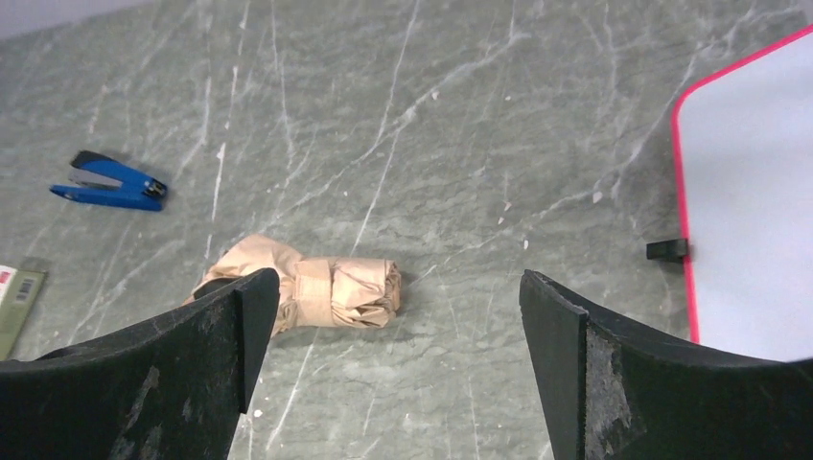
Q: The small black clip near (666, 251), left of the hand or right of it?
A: Right.
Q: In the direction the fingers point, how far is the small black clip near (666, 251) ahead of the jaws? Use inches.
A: Approx. 4.2 in.
